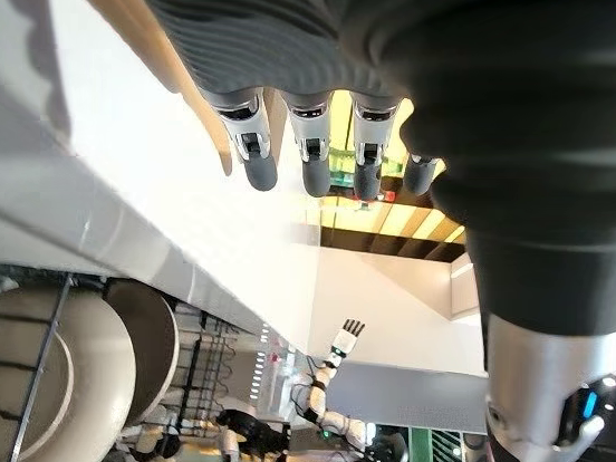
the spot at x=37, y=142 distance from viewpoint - 8 centimeters
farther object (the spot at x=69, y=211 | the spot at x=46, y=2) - The spot at x=69, y=211
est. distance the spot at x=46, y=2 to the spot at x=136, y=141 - 4 centimeters
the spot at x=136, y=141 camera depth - 10 centimeters
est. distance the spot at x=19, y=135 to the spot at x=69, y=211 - 3 centimeters
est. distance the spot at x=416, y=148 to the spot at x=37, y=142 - 8 centimeters
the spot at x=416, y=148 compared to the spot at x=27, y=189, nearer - The spot at x=416, y=148
